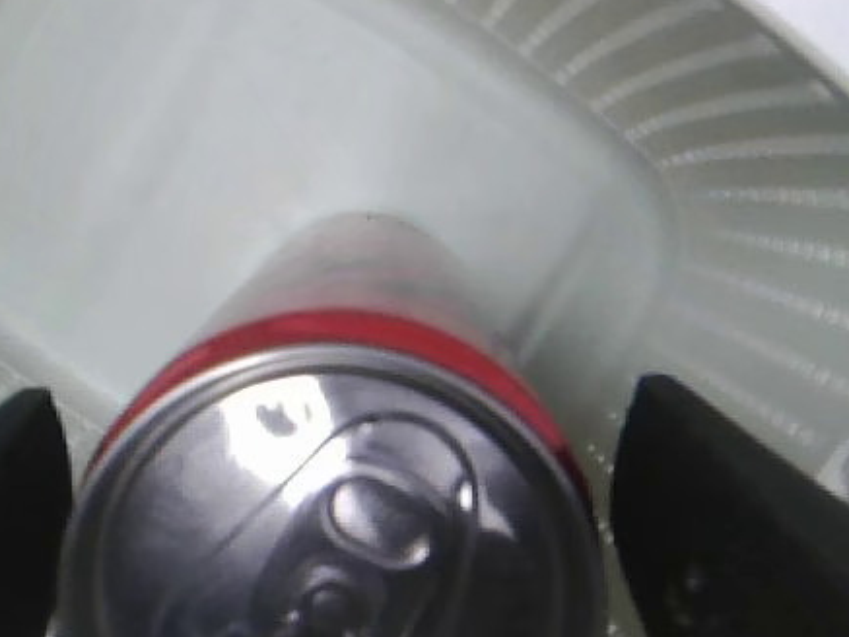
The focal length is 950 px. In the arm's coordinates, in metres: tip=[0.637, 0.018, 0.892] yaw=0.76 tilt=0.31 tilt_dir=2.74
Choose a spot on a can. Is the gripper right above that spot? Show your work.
Can: pixel (333, 560)
Where the gripper would land: (346, 463)
Offset right in the picture ≈ 0.003 m
Offset up in the picture ≈ 0.003 m
Picture right, in the arm's axes = (cos(yaw), sin(yaw)) = (cos(0.76), sin(0.76)) = (0.725, 0.689)
Picture up, in the arm's axes = (-sin(yaw), cos(yaw)) = (-0.689, 0.725)
Move = offset right * picture right + offset up * picture up = 0.003 * (0.725, 0.689) + 0.003 * (-0.689, 0.725) = (0.000, 0.004) m
New position = tip + move = (0.637, 0.018) + (0.000, 0.004) = (0.637, 0.022) m
Length of the move = sqrt(0.000^2 + 0.004^2) = 0.004 m
Lined up (within 0.02 m)? 0.004 < 0.02, so yes
